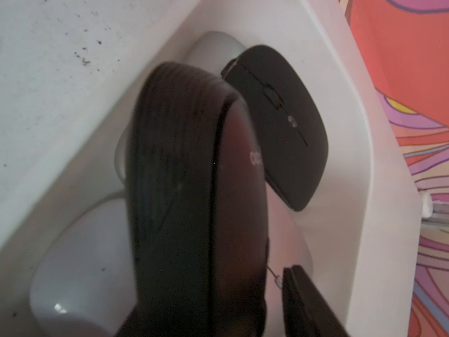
Prompt: how far left-right is the dark mouse at (290, 130) relative to the hand
Response: Probably 3.0 centimeters to the right.

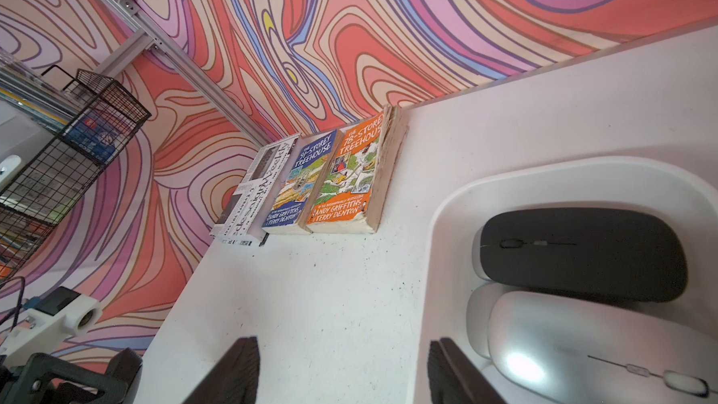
Prompt: how far left-right is the silver mouse at (628, 367) relative to the hand
Response: Probably 15.0 centimeters to the right.

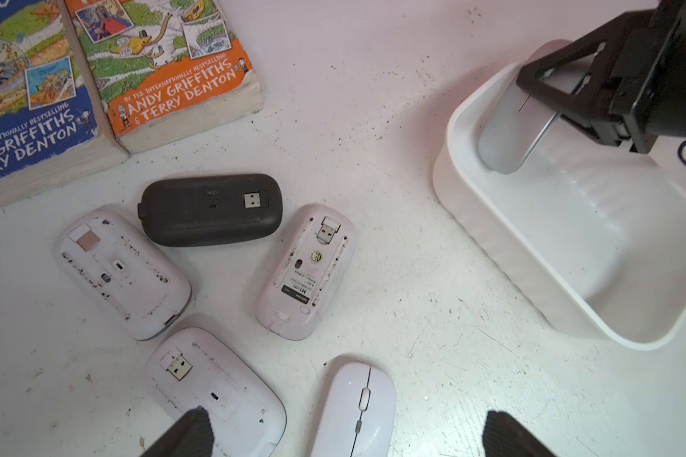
Prompt: how far left-right is the labelled white mouse at (194, 373) relative to the hand
Response: Probably 11.9 centimeters to the left.

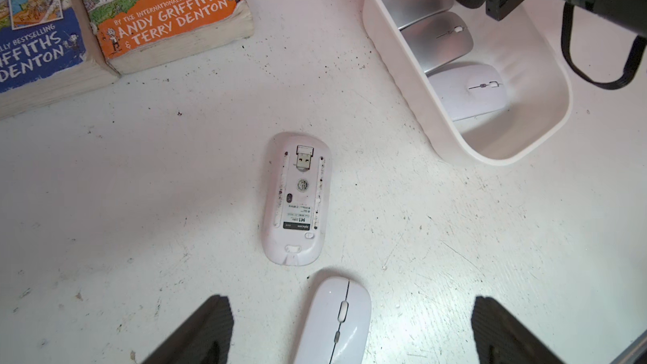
Prompt: how far left-right is the white mouse at (470, 88) relative to the hand
Response: Probably 12.7 centimeters to the right.

